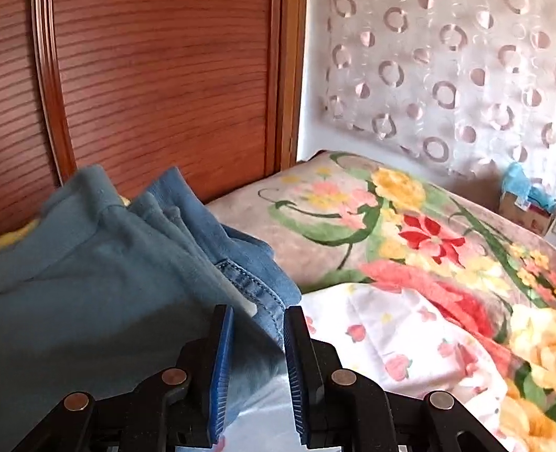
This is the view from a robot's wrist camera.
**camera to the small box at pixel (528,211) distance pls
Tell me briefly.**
Somewhere near 1.153 m.

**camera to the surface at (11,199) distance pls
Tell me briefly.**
Somewhere near 0.542 m.

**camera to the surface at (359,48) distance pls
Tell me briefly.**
Somewhere near 1.612 m.

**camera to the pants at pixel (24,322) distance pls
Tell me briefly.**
Somewhere near 0.112 m.

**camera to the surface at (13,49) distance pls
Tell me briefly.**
Somewhere near 0.411 m.

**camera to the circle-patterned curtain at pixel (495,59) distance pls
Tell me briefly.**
Somewhere near 1.154 m.

